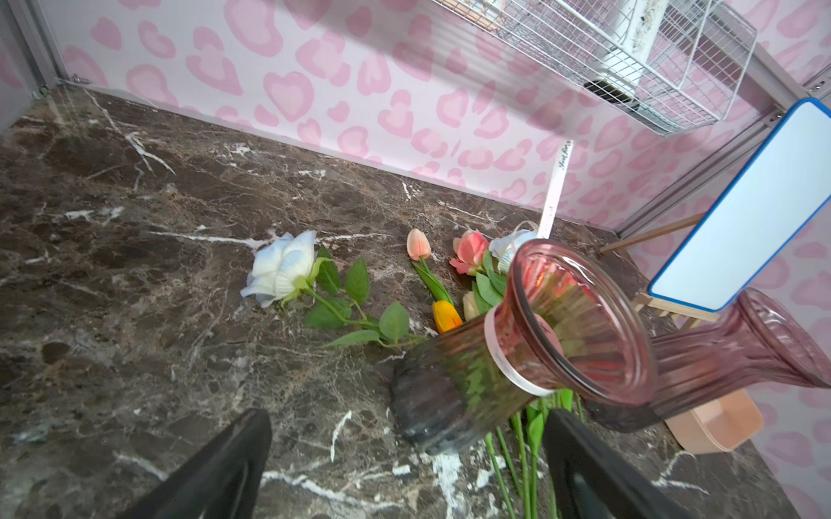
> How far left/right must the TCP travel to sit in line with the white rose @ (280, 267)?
0.126 m to the left
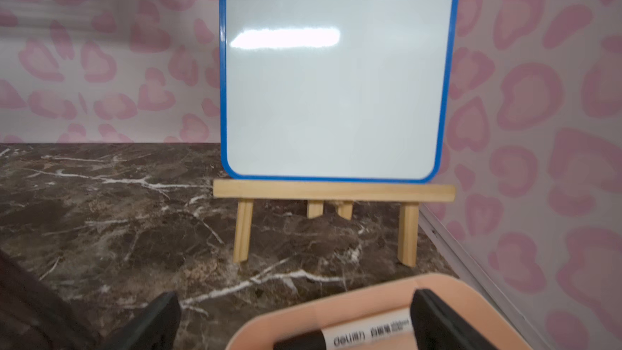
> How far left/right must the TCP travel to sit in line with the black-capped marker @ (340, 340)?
0.036 m to the right
